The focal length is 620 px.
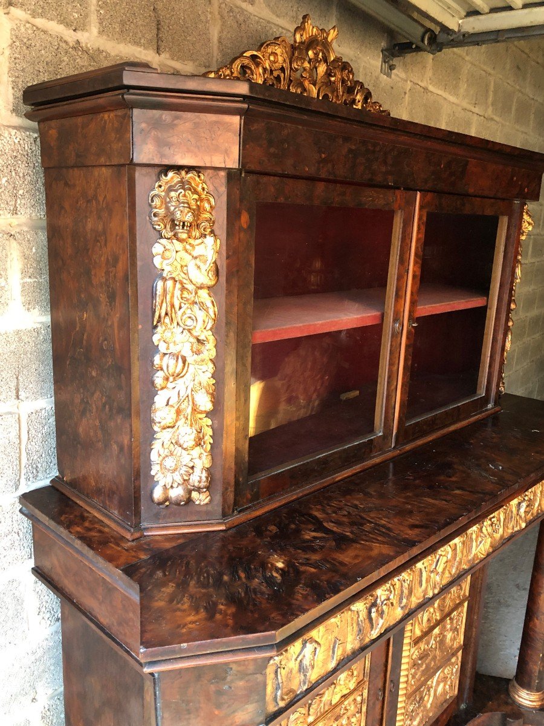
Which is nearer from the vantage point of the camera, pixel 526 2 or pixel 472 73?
pixel 526 2

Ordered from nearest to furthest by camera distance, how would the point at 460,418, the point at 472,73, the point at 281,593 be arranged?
the point at 281,593
the point at 460,418
the point at 472,73

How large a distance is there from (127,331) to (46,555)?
47 cm

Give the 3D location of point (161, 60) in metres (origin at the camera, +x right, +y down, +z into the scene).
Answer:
(-0.22, -0.60, 1.22)

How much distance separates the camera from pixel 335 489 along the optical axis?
3.91ft

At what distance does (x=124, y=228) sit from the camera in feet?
2.88

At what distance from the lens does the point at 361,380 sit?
127 centimetres

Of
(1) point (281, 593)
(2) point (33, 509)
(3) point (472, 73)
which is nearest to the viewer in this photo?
(1) point (281, 593)

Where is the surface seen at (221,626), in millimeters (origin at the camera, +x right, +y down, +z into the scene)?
(-66, 346, 812)

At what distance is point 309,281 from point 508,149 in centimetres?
66

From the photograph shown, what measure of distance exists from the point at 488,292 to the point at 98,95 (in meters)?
1.12

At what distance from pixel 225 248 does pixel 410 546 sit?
0.57 metres

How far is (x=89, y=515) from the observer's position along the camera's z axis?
1.04 m

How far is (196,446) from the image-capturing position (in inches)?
37.7

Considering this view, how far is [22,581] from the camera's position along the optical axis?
46.2 inches

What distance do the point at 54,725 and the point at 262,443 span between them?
30.4 inches

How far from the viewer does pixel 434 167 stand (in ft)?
4.06

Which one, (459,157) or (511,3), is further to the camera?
(511,3)

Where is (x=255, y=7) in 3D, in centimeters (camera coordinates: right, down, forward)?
(-4, -80, 139)

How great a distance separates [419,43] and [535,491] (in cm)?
125

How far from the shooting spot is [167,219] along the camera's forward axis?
87cm

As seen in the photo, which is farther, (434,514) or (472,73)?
(472,73)

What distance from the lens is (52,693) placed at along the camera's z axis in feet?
4.12
